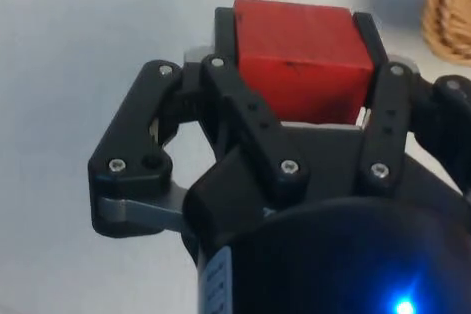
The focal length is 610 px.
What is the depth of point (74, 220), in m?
0.512
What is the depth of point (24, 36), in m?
0.419
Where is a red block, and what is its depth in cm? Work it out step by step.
Location: (317, 77)
Endpoints: (238, 57), (373, 69)
Size in the image = √((373 − 238)² + (69 − 57)²) = 136 px
Actual size ≈ 4.1 cm
Distance = focal length × actual size ÷ size in the image = 610 × 4.1 ÷ 136 = 18.4 cm
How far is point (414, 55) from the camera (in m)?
0.422
